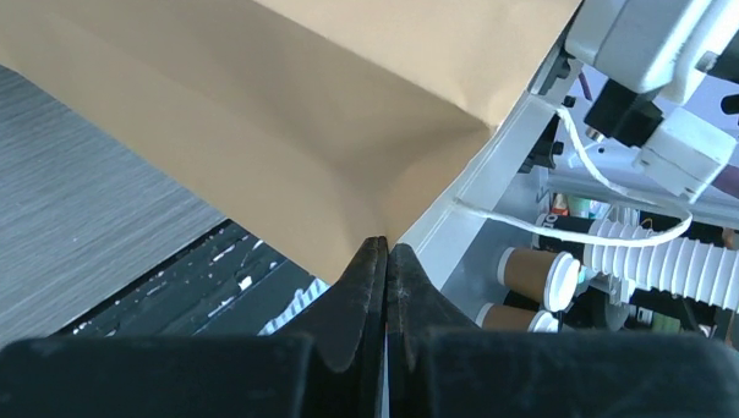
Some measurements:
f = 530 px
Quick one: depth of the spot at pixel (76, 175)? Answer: about 32.2 cm
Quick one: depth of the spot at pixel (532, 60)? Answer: about 10.5 cm
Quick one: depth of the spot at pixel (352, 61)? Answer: about 10.8 cm
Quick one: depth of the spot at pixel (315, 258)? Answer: about 17.3 cm
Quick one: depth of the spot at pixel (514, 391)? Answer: about 3.2 cm
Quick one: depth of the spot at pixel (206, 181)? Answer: about 18.3 cm
